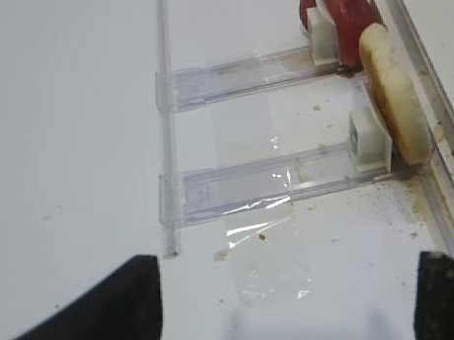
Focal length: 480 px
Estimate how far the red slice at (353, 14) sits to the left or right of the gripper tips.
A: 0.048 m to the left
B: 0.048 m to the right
B
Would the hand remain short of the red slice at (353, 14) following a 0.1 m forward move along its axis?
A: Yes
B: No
A
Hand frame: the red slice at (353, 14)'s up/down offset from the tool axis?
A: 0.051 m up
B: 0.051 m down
A
